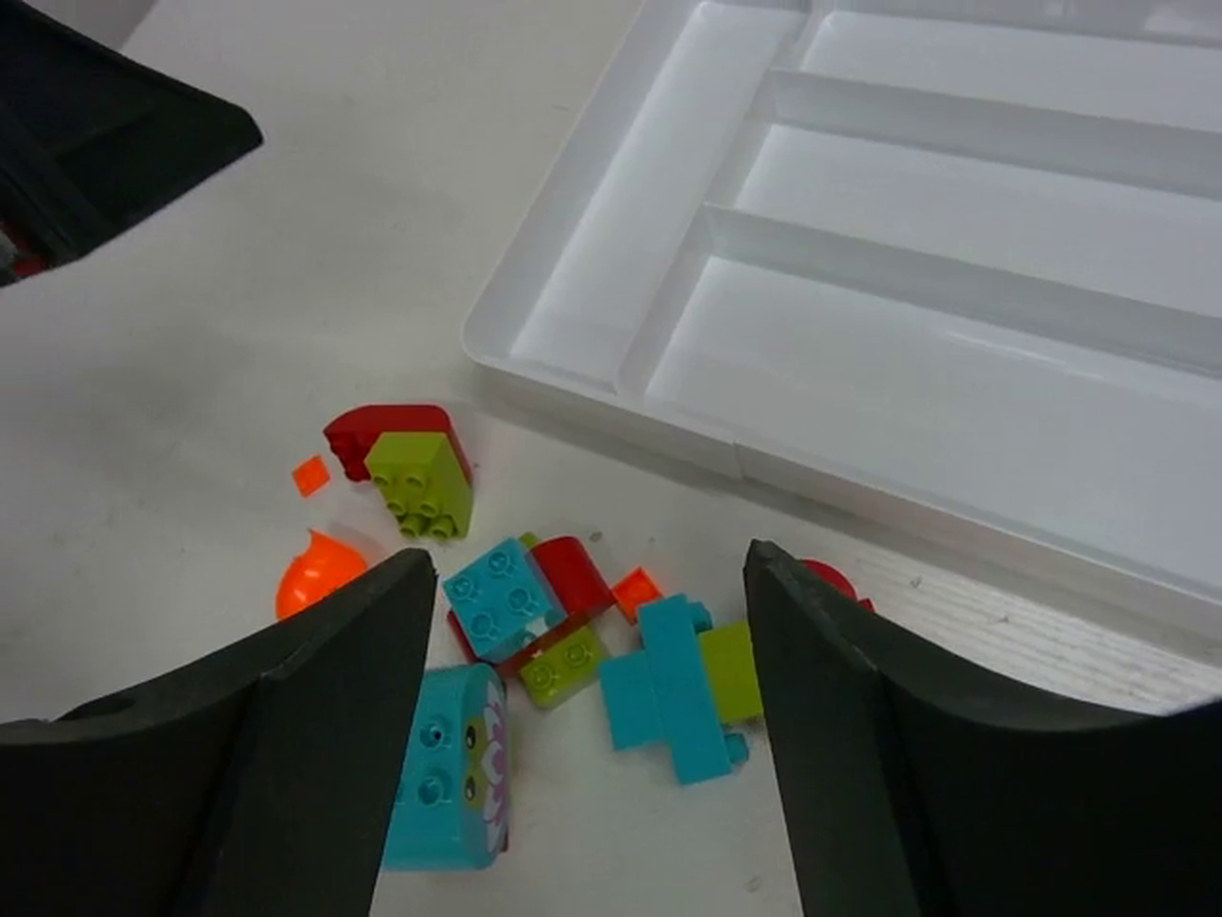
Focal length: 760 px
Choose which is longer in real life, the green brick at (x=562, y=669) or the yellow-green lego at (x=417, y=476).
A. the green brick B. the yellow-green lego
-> B
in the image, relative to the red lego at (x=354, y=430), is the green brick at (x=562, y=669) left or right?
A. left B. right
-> B
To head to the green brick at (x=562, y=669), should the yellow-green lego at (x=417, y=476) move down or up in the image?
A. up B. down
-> B
